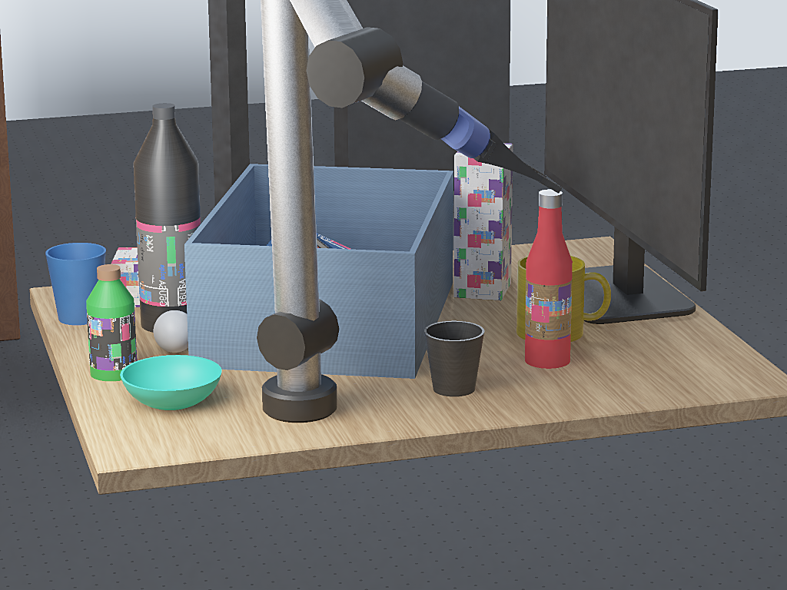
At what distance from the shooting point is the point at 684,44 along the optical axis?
108.42 inches

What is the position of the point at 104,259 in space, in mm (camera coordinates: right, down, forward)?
(-401, -50, 2971)

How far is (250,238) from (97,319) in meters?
0.429

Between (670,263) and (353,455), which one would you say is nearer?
(353,455)

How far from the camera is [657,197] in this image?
9.479ft

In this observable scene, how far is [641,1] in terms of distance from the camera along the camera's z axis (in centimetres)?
287.9

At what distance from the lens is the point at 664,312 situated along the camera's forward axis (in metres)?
2.991

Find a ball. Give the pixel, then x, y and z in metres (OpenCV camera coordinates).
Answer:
[171,331], at (-0.294, 0.048, 2.840)

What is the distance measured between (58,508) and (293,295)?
1.847 m

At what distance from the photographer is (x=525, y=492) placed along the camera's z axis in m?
4.365

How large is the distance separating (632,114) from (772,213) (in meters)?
3.386

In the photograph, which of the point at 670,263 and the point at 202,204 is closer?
the point at 670,263

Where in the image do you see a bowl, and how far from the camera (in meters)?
(171,380), 2.739 meters

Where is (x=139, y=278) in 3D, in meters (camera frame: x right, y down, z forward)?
(-0.349, -0.023, 2.947)

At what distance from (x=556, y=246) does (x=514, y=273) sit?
428mm

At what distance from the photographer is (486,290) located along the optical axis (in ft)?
10.067

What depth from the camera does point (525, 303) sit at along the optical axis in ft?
9.500

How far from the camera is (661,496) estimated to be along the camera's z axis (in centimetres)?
434.3

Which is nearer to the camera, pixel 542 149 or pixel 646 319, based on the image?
pixel 646 319
